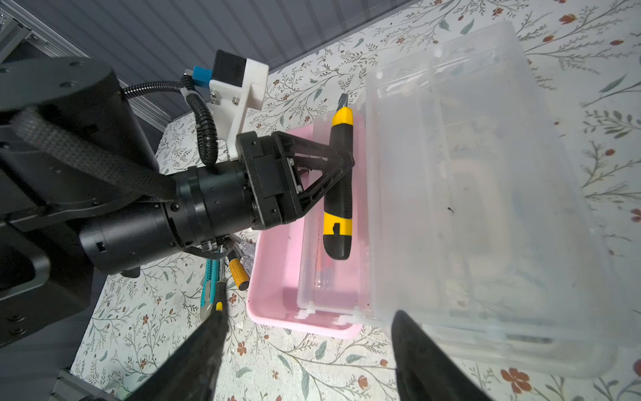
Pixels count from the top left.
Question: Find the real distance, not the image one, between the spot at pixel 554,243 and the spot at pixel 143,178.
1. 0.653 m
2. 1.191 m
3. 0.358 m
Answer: 3. 0.358 m

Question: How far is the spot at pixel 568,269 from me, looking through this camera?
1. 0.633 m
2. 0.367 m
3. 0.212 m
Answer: 3. 0.212 m

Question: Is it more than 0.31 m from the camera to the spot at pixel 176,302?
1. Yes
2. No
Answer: 1. Yes

